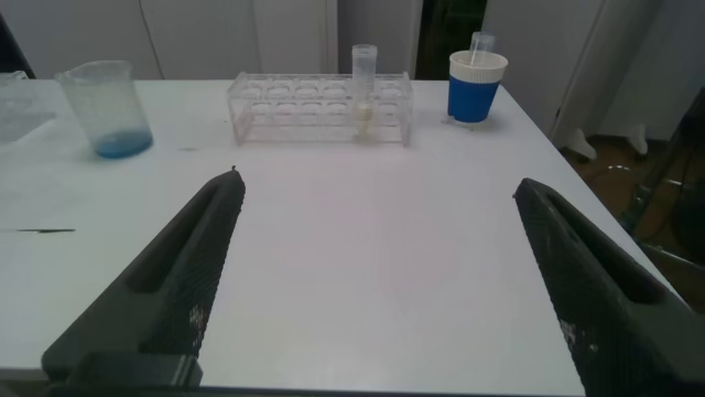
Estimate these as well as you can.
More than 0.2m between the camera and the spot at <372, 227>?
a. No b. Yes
b
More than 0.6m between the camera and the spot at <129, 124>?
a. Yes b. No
b
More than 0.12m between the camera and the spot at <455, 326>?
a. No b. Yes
b
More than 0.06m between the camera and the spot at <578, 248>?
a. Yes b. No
a
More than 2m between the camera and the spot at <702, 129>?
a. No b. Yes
a
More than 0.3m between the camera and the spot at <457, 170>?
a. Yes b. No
a
